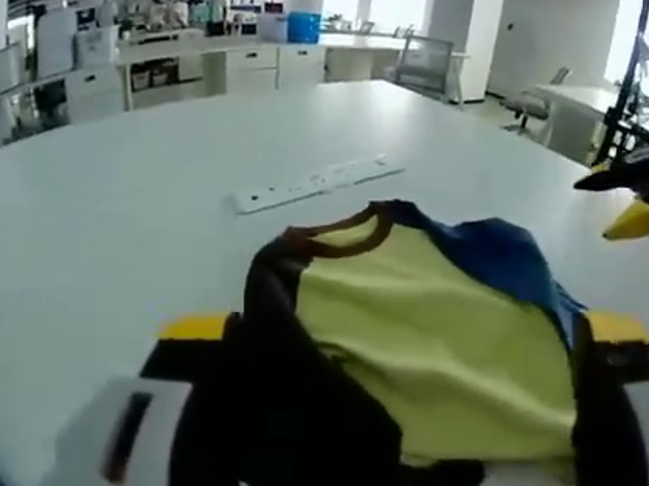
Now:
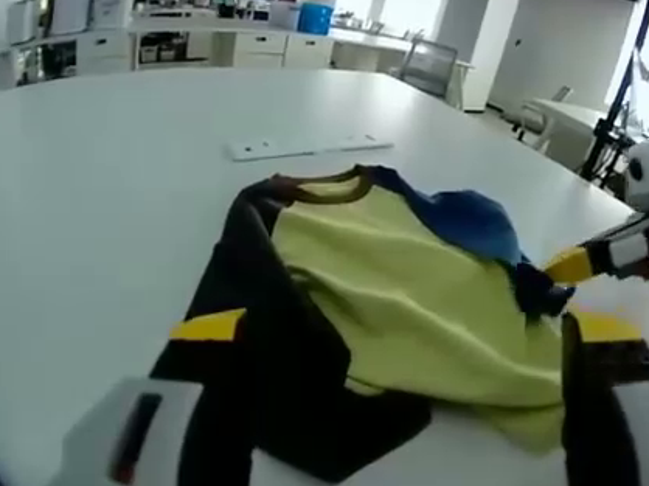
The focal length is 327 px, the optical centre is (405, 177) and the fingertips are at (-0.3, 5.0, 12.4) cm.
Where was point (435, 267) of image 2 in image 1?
[473, 318]
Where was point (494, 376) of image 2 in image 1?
[545, 433]
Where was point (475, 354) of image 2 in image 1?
[527, 416]
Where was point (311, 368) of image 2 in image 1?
[363, 450]
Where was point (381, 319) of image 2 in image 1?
[426, 391]
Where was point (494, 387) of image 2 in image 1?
[546, 444]
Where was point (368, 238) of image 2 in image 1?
[398, 293]
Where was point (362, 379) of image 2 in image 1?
[417, 454]
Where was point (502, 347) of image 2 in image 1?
[548, 397]
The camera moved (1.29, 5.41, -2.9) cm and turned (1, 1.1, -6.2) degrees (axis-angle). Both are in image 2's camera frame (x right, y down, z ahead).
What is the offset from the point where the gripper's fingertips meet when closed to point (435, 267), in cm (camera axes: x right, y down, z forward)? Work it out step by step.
Same point in image 1: (473, 318)
Lens distortion: too large to triangulate
Depth: about 31.7 cm
Right of the camera: about 3.0 cm
Down from the camera: about 9.0 cm
Offset = (right, down, depth) - fingertips = (3.0, 9.0, 31.7) - (-0.3, 5.0, 12.4) = (3.3, 4.0, 19.3) cm
Between the fingers? no
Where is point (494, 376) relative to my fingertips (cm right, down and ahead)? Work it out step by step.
Same point in image 1: (545, 433)
Lens distortion: too large to triangulate
Depth: about 18.3 cm
Right of the camera: about 5.9 cm
Down from the camera: about 13.3 cm
Offset = (right, down, depth) - fingertips = (5.9, 13.3, 18.3) - (-0.3, 5.0, 12.4) = (6.2, 8.3, 5.9) cm
Between the fingers? no
